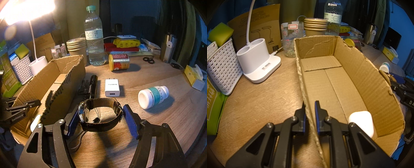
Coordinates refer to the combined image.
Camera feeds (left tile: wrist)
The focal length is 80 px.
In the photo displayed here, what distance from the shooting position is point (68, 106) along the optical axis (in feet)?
0.516

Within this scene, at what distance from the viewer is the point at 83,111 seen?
9.9 centimetres

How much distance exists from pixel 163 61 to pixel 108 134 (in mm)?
427

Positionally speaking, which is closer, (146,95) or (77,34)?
(146,95)

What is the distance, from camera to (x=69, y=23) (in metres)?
0.308

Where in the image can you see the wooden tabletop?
(162, 122)

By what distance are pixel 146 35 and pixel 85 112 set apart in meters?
0.694

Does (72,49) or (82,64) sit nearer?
(82,64)

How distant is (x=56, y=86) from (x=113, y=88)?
17.7 cm

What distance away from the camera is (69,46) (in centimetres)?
23.5

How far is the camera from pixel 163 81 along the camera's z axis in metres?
0.217

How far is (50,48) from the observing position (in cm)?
27.7

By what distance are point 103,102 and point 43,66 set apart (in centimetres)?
31.5

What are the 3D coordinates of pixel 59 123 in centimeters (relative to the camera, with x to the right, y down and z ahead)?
(-4.4, 4.0, 6.7)

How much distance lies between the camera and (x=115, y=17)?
1.287 feet

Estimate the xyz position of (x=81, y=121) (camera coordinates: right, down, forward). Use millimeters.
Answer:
(-26, 46, 86)

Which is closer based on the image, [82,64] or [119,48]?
[82,64]

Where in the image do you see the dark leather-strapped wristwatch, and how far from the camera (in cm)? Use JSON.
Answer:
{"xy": [100, 113], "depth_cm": 16.1}

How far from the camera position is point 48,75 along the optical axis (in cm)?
21.5
